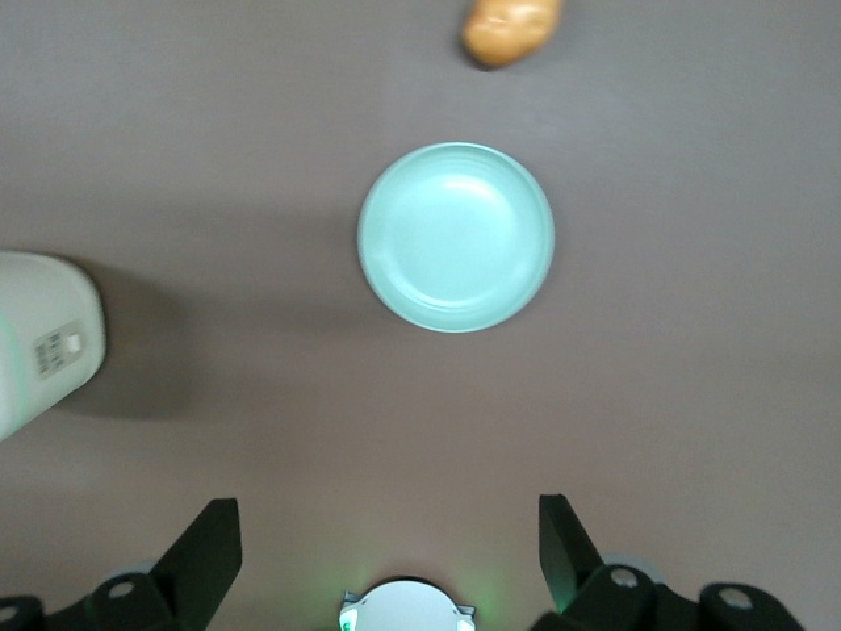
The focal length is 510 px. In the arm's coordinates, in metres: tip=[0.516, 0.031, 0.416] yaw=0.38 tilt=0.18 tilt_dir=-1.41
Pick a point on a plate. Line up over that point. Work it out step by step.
Plate: pixel (456, 229)
Spot straight below the gripper: (433, 251)
Gap right in the picture ≈ 0.024 m
Gap up in the picture ≈ 0.024 m
Picture right, in the arm's axes = (cos(yaw), sin(yaw)) = (cos(0.38), sin(0.38)) = (0.929, 0.371)
Picture up, in the arm's axes = (-sin(yaw), cos(yaw)) = (-0.371, 0.929)
Move = gap right × picture right + gap up × picture up = 0.024 × (0.929, 0.371) + 0.024 × (-0.371, 0.929) = (0.013, 0.031) m
Target = tip + move = (0.516, 0.031) + (0.013, 0.031) = (0.529, 0.062) m
Distance to move = √(0.013² + 0.031²) = 0.034 m
Lined up before moving (within 0.02 m)? 0.034 ≥ 0.02, so no
